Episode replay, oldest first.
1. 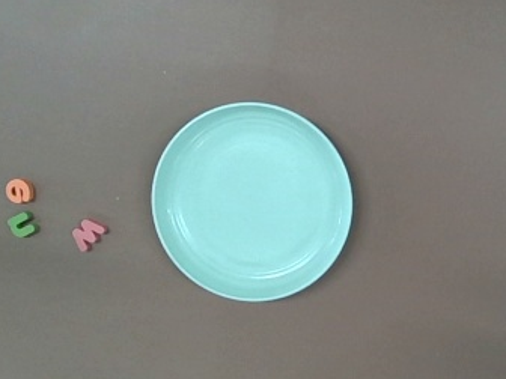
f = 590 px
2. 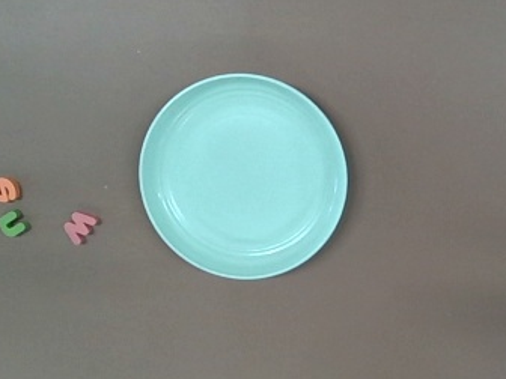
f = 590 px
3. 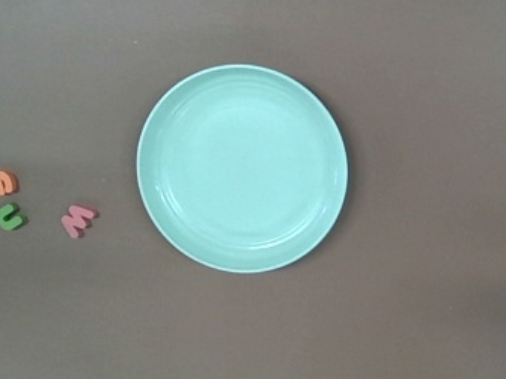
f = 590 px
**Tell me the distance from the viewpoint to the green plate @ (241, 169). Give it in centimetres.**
Approx. 56.5 centimetres

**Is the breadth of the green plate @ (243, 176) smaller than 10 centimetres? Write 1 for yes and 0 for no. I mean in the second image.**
0

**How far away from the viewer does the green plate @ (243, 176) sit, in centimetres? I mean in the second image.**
Approx. 57.2 centimetres

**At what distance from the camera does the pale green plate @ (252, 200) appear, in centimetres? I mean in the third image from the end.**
Approx. 59.2 centimetres

